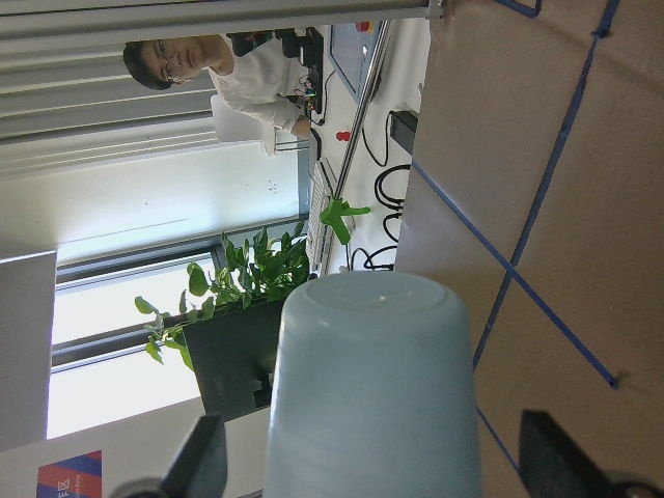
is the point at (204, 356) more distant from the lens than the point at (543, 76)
Yes
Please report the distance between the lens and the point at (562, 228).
0.45 meters
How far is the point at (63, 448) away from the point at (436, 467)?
2.91 meters
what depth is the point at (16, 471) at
2.37 meters
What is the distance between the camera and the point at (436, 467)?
0.13 meters
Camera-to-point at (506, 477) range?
0.64 meters
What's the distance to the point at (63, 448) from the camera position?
2.48 meters
